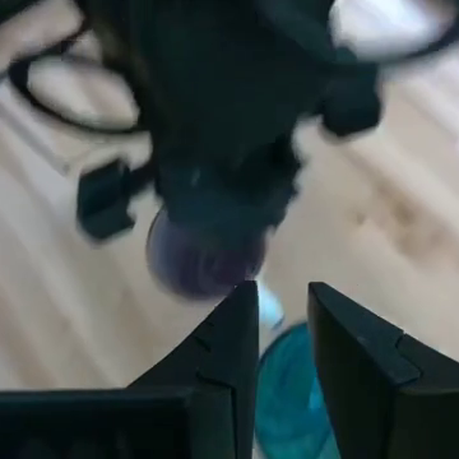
[request] Figure out whether the spot at (x=293, y=384) lies left or right of the hand. Return JSON.
[reply] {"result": "right"}
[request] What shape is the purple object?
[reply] The purple object looks round.
[request] in gripper frame, up/down to the spot at (x=293, y=384) in m? Return JSON. Use signs: + is down.
[reply] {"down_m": 0.198}
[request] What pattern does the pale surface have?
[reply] It has blurry streaks, like wood grain.
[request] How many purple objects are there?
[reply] There is one purple object.
